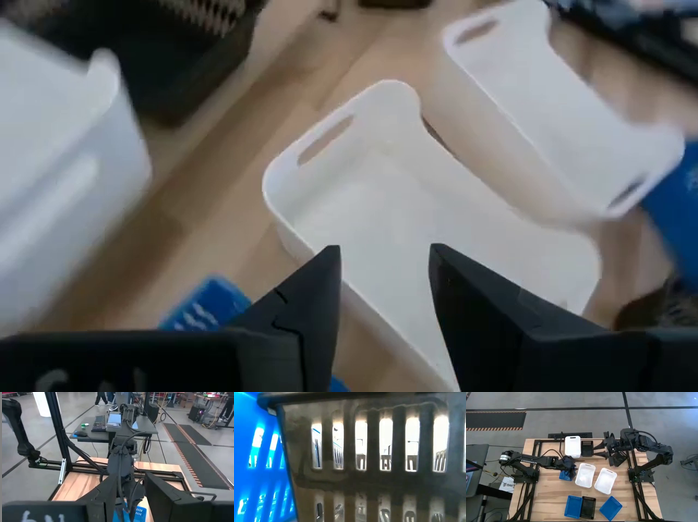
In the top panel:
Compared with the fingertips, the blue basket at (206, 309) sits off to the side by 9.7 cm to the left.
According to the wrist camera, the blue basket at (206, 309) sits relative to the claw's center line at 7.7 cm down.
